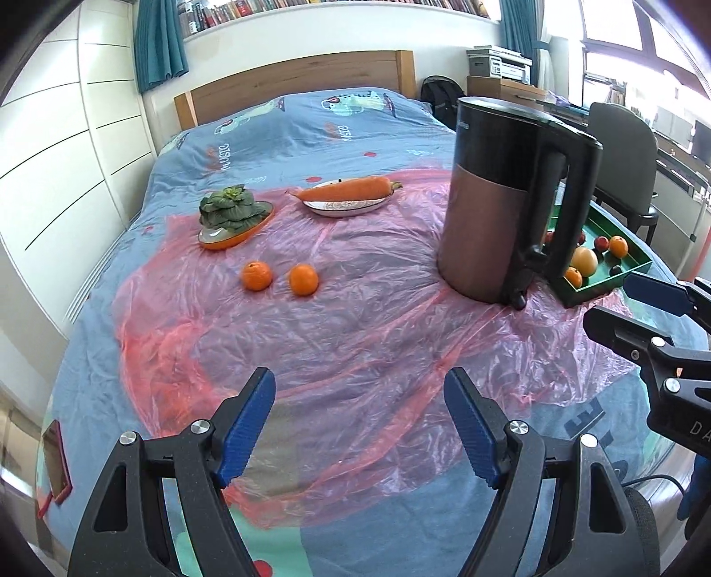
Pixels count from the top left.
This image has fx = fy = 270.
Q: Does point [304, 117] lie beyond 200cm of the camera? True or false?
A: false
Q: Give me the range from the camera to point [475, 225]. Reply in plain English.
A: In camera coordinates, point [475, 225] has a depth of 27.2cm.
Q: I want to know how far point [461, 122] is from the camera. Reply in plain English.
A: From the viewpoint of this photo, point [461, 122] is 22.3cm away.
